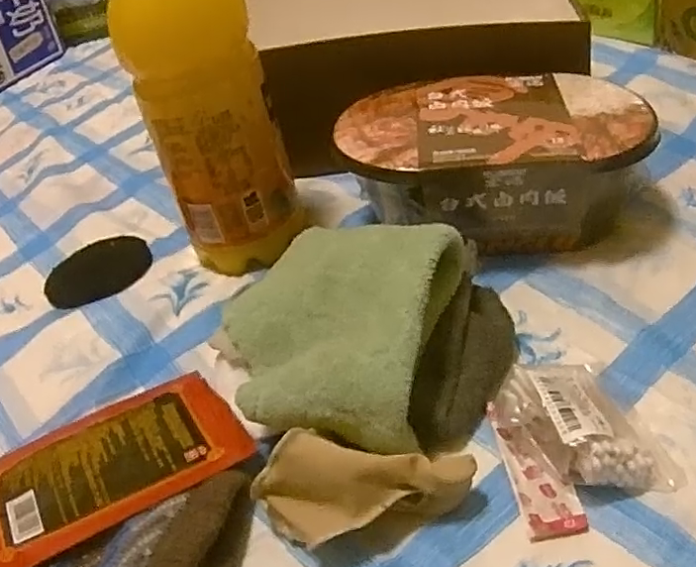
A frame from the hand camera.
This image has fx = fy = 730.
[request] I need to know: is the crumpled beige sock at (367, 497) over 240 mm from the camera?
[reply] yes
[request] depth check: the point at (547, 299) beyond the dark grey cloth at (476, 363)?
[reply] yes
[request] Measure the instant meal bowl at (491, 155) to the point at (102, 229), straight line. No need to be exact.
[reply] 350 mm
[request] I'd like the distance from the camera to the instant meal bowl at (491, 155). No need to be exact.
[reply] 436 mm
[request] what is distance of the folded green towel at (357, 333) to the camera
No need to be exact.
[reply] 372 mm
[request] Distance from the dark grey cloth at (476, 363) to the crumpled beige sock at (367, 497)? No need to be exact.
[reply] 105 mm
